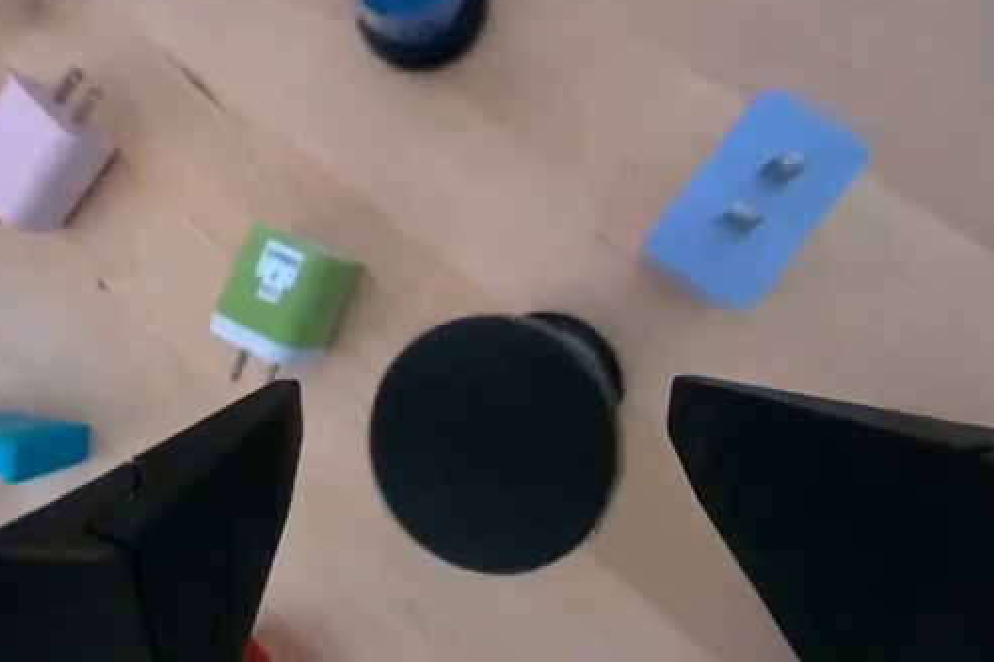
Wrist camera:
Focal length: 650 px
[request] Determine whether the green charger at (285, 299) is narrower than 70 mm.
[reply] yes
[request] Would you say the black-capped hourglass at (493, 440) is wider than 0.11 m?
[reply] no
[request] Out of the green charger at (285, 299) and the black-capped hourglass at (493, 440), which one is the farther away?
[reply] the green charger
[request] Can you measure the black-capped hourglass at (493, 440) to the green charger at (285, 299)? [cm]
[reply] 10.9 cm
